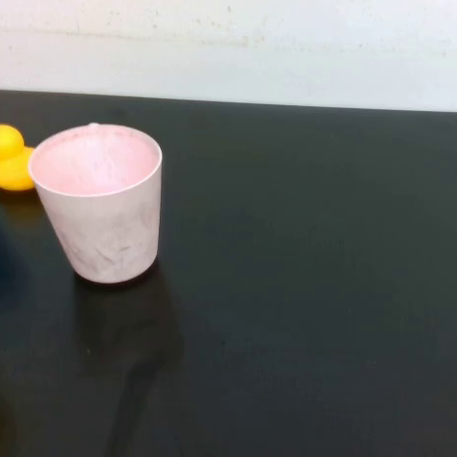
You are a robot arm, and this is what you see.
(1) Width of the pink cup at (102, 204) please.
Solution: 0.075 m
(2) wondering how long the pink cup at (102, 204) is
Solution: 0.112 m
(3) What's the z-distance of the pink cup at (102, 204) from the camera?
Solution: 0.370 m
